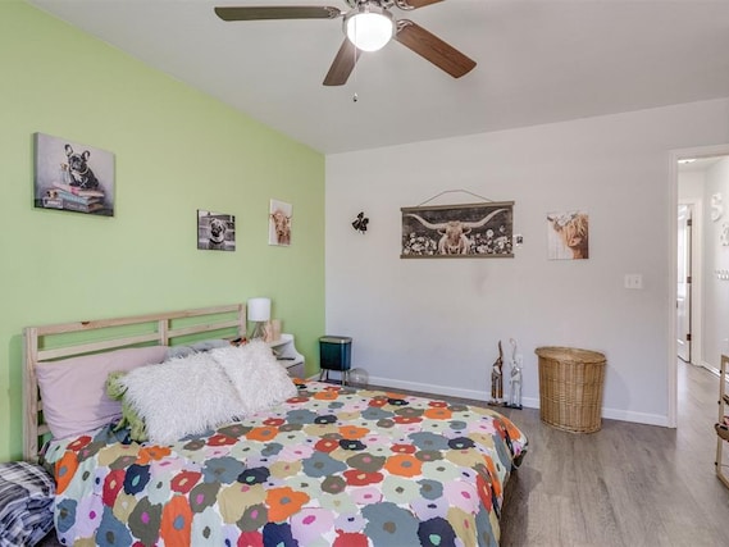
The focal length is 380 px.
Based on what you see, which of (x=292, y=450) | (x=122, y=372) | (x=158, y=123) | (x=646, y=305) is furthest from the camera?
(x=646, y=305)

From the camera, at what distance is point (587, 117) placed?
3.27m

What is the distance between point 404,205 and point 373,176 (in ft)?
1.65

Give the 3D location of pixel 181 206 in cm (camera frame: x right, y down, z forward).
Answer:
(-131, -48, 275)

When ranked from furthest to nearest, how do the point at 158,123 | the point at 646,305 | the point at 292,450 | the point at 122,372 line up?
1. the point at 646,305
2. the point at 158,123
3. the point at 122,372
4. the point at 292,450

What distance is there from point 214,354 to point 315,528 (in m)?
1.35

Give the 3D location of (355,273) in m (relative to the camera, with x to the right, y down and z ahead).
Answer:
(-0.10, 0.00, 4.31)

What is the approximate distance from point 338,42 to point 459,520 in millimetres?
2416

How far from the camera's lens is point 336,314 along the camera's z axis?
4426mm

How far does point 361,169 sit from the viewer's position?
427 cm

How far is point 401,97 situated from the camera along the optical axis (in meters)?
2.92

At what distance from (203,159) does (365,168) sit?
1.85m

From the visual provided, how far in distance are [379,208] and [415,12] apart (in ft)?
7.52

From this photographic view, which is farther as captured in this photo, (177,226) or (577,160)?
(577,160)

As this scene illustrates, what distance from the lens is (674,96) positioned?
2877 millimetres

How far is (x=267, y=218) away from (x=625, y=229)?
3.14 m

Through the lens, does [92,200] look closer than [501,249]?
Yes

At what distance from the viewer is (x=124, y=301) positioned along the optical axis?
7.80ft

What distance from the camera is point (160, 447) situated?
1.76m

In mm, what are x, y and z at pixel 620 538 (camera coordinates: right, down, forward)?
(1228, 1271, 1816)

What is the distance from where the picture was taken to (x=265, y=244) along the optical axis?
3.55m

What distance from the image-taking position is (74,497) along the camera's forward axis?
1670 mm

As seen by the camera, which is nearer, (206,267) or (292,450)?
(292,450)
